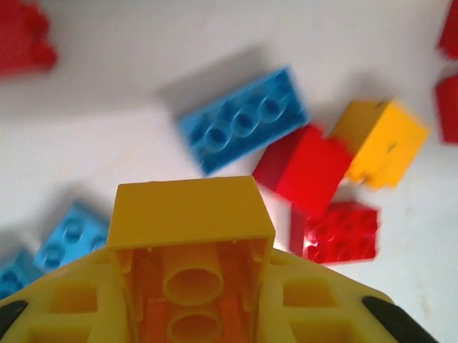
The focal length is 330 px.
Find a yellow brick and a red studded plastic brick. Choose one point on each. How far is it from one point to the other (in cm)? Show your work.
Yellow brick: at (384, 137), depth ≈ 17.3 cm
Red studded plastic brick: at (303, 166), depth ≈ 16.6 cm
Offset in the image plane ≈ 4.8 cm
Depth offset = 17.3 − 16.6 = 0.7 cm
Straight-line distance = √(offset in the image plane² + depth offset²) = √(4.8² + 0.7²) = 4.9 cm
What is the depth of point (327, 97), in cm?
19.8
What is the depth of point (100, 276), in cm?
7.3
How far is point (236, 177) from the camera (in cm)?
7.5
